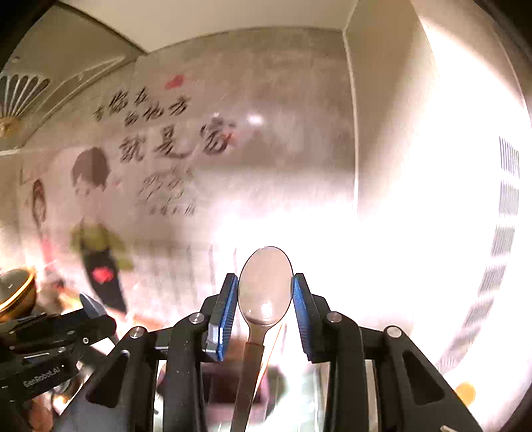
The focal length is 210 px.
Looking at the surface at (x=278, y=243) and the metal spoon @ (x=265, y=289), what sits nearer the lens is the metal spoon @ (x=265, y=289).
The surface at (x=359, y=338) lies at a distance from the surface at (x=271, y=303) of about 0.064m.
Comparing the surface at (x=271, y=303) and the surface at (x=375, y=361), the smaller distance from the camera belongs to the surface at (x=375, y=361).
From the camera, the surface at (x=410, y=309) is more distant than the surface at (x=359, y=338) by 0.061m.
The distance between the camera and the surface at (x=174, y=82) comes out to 0.254m.
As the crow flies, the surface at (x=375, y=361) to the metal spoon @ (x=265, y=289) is 0.079m.
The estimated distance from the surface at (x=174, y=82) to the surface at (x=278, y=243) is 0.319m.
